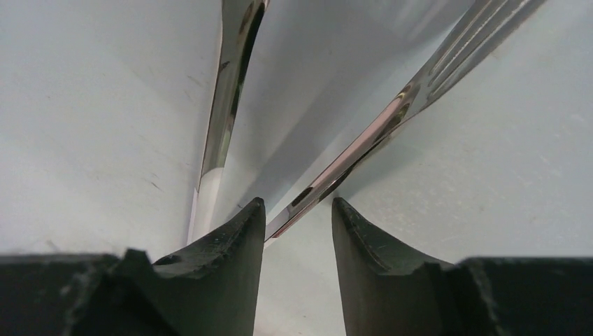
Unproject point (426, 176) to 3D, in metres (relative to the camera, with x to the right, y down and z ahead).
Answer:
(0.053, 0.003, 0.126)

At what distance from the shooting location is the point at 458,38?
0.094m

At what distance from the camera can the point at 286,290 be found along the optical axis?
0.703 ft

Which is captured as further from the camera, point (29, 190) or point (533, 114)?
point (29, 190)

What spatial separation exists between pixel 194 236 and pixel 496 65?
0.200 meters

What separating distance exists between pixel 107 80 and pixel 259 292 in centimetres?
17.3

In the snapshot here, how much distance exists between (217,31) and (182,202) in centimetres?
11.6

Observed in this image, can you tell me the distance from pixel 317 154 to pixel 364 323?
79mm

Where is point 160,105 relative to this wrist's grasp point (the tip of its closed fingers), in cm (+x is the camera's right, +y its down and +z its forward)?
(-7.0, -5.0, 0.3)

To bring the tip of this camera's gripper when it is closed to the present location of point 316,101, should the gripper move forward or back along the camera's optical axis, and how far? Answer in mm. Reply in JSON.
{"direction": "back", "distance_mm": 27}

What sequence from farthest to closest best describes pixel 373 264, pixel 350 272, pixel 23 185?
pixel 23 185 → pixel 350 272 → pixel 373 264

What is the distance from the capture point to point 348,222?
108 millimetres

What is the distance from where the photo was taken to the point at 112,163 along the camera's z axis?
7.73 inches

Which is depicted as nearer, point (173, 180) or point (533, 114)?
point (533, 114)

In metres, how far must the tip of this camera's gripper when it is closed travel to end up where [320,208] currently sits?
0.015

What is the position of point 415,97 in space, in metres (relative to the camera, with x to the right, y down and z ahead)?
(0.042, -0.026, 0.109)

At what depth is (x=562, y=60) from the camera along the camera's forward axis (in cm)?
8.9

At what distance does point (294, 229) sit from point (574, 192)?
125 mm

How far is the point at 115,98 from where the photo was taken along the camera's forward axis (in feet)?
0.528

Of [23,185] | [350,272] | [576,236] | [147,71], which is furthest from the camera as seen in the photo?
[23,185]

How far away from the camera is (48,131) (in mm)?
200

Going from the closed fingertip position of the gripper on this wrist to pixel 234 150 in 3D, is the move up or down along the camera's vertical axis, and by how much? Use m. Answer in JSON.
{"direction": "up", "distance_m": 0.027}

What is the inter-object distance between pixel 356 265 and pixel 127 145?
0.160m

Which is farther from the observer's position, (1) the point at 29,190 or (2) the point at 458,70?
(1) the point at 29,190

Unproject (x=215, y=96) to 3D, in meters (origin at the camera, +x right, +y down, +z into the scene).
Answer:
(-0.039, -0.033, 0.138)

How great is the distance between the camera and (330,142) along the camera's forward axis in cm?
13.2

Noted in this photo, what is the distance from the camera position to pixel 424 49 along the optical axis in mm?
99
